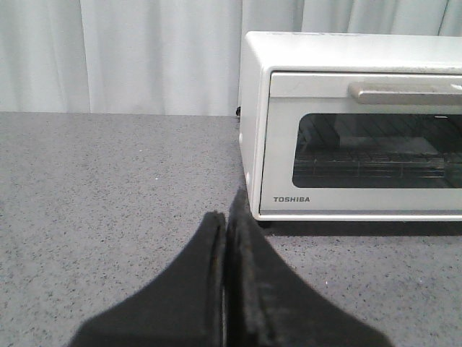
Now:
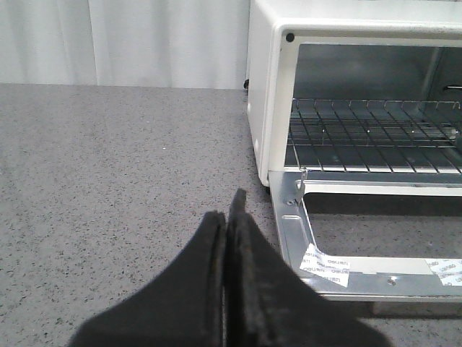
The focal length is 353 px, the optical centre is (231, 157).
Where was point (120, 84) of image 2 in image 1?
[113, 112]
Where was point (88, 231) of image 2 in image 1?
[78, 270]
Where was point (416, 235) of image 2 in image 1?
[406, 270]
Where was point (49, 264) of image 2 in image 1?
[38, 305]
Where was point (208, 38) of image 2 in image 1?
[200, 67]
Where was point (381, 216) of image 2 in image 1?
[372, 250]
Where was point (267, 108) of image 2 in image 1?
[257, 145]
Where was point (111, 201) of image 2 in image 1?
[102, 236]
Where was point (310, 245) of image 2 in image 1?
hidden
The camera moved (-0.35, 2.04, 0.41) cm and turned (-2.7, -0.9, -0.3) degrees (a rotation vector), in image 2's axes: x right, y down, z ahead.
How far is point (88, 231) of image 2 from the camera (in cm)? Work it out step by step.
In image 1: (78, 270)
Lens distortion: small
With the camera's turn undone = (78, 270) rotated by (2.7, 0.9, 0.3) degrees = (86, 250)
Parallax in y = 250 − 231 = 19 px
Pixels from centre = 250 − 157 = 93 px
Depth = (focal length × move down − pixels from centre × move ahead) / parallax = (353 × 2.04 − 93 × 0.41) / 19 = (720.12 − 38.13) / 19 = 681.99 / 19 = 35.9 cm
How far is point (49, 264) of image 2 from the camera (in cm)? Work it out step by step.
In image 1: (38, 305)
Lens distortion: small
With the camera's turn undone = (38, 305) rotated by (2.7, 0.9, 0.3) degrees = (48, 284)
Parallax in y = 284 − 264 = 20 px
Pixels from centre = 284 − 157 = 127 px
Depth = (focal length × move down − pixels from centre × move ahead) / parallax = (353 × 2.04 − 127 × 0.41) / 20 = (720.12 − 52.07) / 20 = 668.05 / 20 = 33.4 cm
